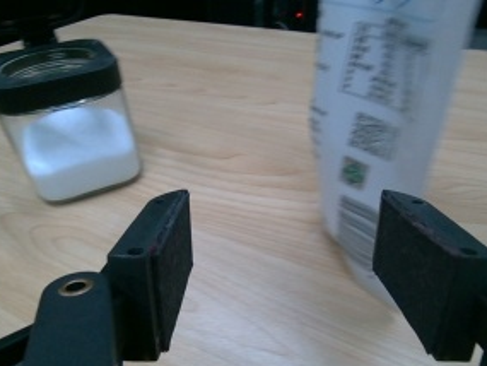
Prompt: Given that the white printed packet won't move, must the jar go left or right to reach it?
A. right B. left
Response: A

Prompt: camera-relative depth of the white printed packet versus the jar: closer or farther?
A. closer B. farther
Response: A

